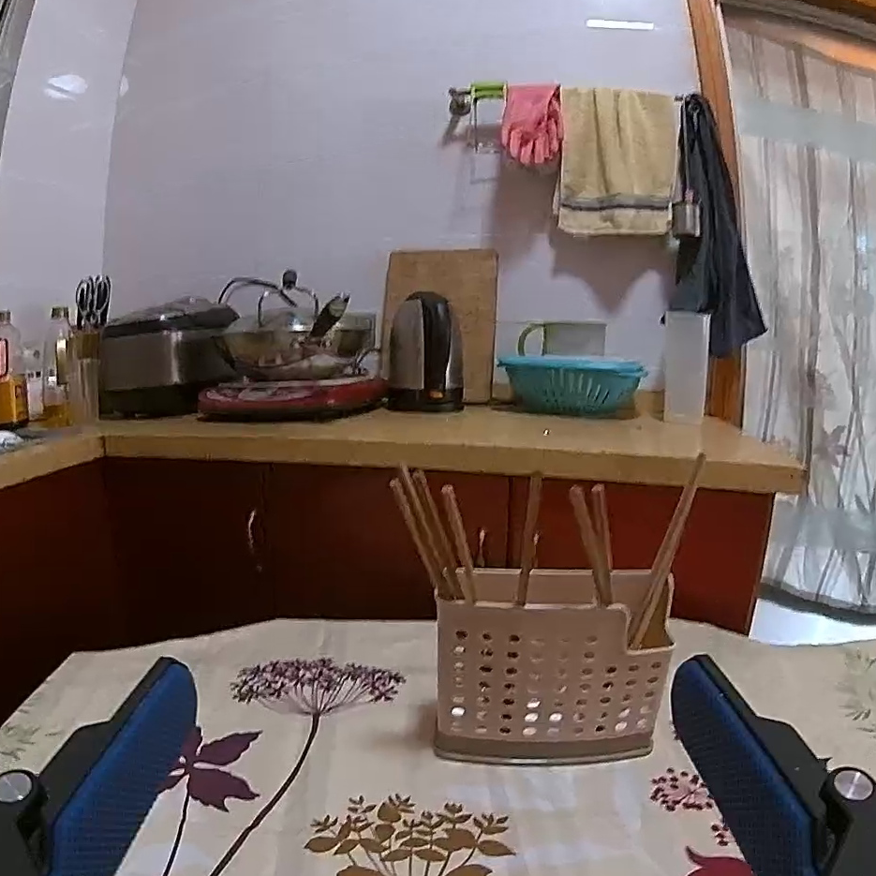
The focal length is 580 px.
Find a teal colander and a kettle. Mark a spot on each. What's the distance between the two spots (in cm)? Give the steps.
Teal colander: pixel (589, 386), depth ≈ 99.0 cm
Kettle: pixel (423, 369), depth ≈ 103.4 cm
Difference across the image ≈ 29.7 cm
Depth difference = 103.4 - 99.0 = 4.4 cm
Total distance = √(difference across the image² + depth difference²) = √(29.7² + 4.4²) = 30.0 cm
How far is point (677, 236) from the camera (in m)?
1.037
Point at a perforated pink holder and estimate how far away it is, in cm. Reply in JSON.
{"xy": [542, 682], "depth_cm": 40.4}
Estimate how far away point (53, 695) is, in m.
0.466
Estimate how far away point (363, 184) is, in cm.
123.3
